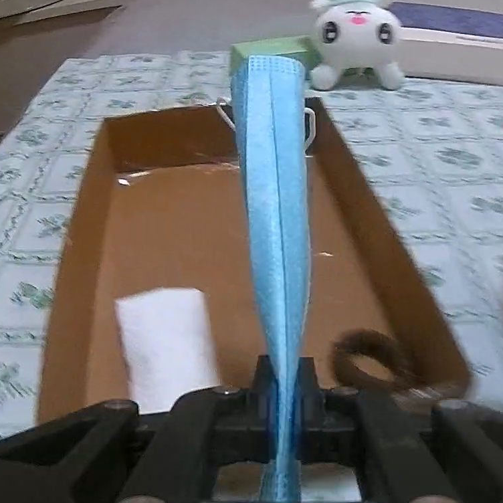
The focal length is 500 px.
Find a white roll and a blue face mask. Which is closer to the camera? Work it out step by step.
White roll: pixel (166, 336), depth ~ 29.5 cm
Blue face mask: pixel (267, 85), depth ~ 18.0 cm
Depths: 18.0 < 29.5
Closer to the camera: blue face mask
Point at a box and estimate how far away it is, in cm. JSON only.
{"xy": [159, 216], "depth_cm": 42.9}
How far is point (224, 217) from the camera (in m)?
0.428
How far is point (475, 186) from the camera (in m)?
0.475
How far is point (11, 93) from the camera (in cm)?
146.8
